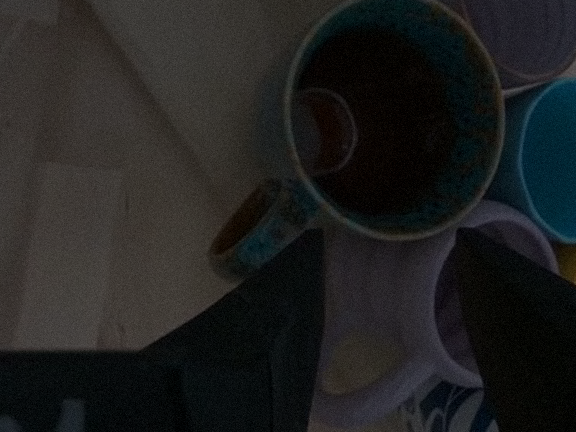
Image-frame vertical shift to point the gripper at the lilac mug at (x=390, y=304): down
